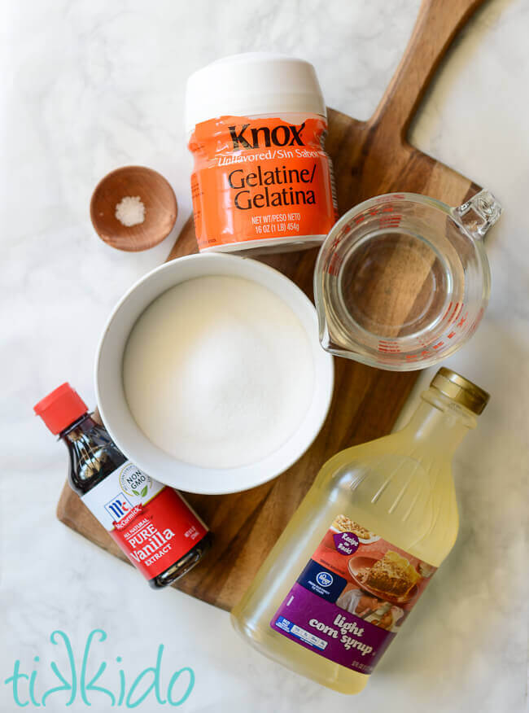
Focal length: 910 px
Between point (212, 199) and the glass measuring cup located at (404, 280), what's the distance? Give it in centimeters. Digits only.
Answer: 16.1
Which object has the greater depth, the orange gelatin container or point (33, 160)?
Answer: point (33, 160)
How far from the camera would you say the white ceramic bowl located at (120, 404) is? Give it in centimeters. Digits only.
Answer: 64.5
